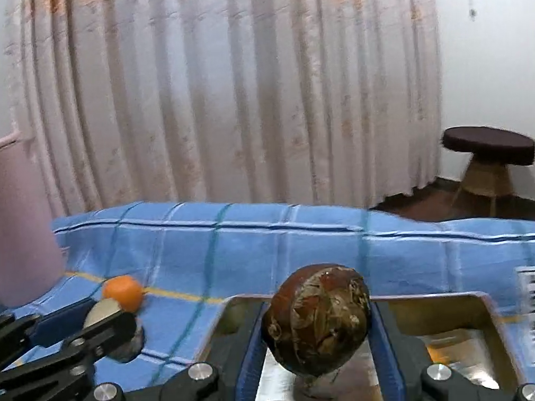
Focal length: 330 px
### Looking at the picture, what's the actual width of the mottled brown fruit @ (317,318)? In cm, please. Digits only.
4.2

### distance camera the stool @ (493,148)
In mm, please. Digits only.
1586

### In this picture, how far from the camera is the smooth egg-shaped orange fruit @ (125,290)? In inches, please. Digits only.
11.2

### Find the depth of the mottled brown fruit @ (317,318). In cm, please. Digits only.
10.0

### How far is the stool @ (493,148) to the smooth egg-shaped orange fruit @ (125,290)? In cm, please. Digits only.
182.5

